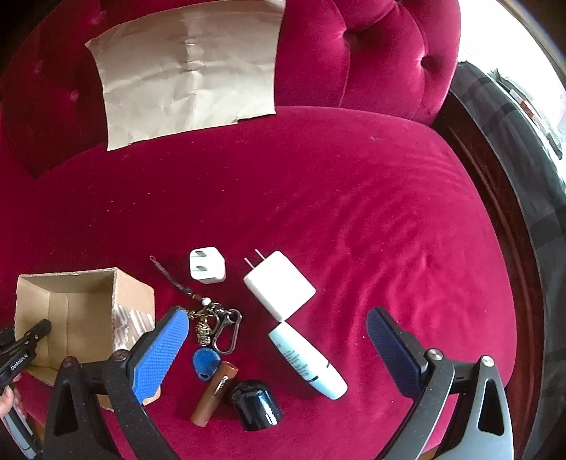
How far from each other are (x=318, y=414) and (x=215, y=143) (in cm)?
34.7

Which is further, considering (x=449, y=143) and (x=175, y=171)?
(x=449, y=143)

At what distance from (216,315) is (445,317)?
26.4 cm

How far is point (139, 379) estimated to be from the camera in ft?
0.182

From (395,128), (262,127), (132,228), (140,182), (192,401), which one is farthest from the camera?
(395,128)

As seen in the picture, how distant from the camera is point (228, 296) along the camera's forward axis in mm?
198

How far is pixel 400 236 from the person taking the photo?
0.763 ft

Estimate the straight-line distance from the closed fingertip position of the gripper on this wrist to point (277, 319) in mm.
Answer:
54

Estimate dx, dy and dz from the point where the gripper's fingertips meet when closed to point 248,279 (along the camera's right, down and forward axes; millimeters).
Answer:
(-28, -8, 52)

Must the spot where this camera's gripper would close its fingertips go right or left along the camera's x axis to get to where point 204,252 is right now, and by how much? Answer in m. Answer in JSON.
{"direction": "left", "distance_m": 0.066}

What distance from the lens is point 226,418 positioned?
0.152m

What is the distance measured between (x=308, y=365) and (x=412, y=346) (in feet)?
0.368

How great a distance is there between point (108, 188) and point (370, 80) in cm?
47.8

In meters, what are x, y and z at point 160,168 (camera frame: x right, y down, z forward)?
(-0.164, -0.105, 0.252)

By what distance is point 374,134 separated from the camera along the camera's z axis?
0.299 metres

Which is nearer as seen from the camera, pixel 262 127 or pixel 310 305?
pixel 310 305

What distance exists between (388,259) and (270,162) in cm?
18.2

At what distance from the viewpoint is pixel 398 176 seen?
266 mm

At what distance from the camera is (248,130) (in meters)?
0.283

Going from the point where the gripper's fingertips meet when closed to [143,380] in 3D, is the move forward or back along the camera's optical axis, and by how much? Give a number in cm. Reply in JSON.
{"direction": "back", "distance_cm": 7.1}

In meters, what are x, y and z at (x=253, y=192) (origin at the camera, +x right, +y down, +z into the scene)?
(-0.030, -0.060, 0.241)

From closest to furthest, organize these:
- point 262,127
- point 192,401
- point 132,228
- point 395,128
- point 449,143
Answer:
point 192,401 → point 132,228 → point 262,127 → point 395,128 → point 449,143

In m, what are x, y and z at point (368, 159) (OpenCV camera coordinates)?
(0.125, -0.121, 0.273)

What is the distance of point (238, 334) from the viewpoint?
0.609 feet

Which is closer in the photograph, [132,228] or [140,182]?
[132,228]

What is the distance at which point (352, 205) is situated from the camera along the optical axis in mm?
242

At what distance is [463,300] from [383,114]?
364 mm
